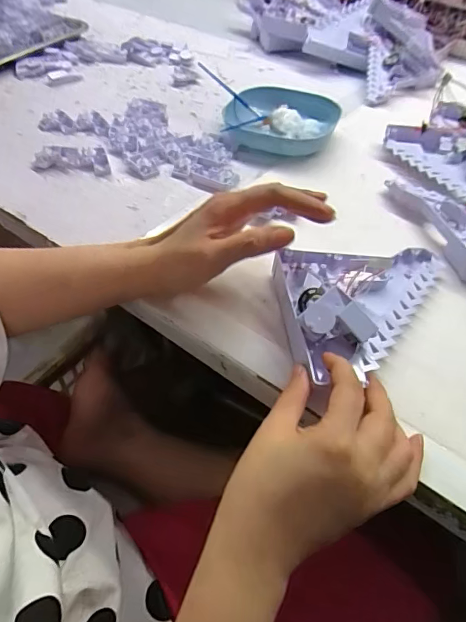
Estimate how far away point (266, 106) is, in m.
0.55
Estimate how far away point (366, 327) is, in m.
0.32
